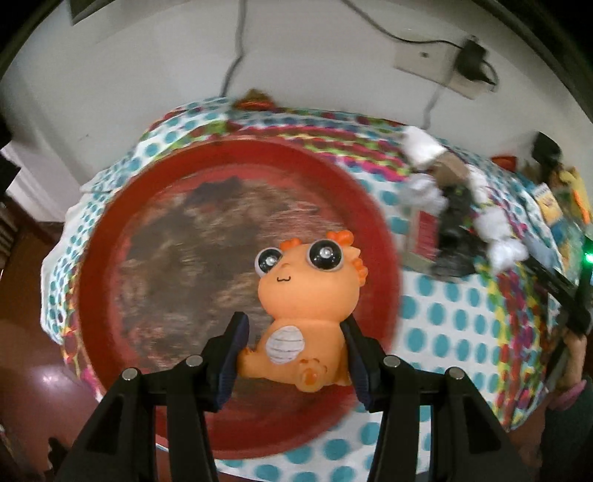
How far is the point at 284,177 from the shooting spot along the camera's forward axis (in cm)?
26.1

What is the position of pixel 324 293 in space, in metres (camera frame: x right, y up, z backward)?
(0.013, -0.015, -0.091)

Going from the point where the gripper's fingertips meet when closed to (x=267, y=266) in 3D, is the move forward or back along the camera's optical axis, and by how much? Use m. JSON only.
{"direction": "back", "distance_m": 0.024}

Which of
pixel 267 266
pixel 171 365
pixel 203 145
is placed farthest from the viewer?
pixel 203 145

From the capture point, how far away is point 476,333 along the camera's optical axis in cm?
18.3

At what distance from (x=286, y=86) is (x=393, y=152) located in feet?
0.697

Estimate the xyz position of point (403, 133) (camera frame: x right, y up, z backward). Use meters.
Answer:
(0.164, 0.181, -0.273)

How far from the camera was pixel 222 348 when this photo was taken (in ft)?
0.268

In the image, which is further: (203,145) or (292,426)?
(203,145)

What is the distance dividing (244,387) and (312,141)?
1.025ft

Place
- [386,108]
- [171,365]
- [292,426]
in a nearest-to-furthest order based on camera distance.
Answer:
[292,426] < [171,365] < [386,108]

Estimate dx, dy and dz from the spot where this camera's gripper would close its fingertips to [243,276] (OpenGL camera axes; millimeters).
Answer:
(-45, 16, -77)

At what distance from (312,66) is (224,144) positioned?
0.680 ft

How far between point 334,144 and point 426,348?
0.934ft

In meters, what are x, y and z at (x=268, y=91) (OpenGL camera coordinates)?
(-0.043, 0.289, -0.323)

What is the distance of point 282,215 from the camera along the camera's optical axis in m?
0.238

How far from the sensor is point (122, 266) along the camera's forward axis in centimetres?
20.5

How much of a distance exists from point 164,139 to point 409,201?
13.95 inches

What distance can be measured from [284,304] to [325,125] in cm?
32.7

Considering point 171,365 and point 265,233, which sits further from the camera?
point 265,233

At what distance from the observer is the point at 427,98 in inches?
10.93

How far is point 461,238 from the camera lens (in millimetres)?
210

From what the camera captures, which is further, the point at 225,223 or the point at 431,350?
the point at 225,223

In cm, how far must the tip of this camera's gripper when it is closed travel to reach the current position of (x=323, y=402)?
8.6

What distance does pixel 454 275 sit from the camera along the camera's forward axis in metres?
0.199

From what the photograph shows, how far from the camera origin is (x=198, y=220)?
233 millimetres

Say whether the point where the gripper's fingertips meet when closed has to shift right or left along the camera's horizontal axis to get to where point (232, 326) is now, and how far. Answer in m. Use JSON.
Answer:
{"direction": "left", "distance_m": 0.027}
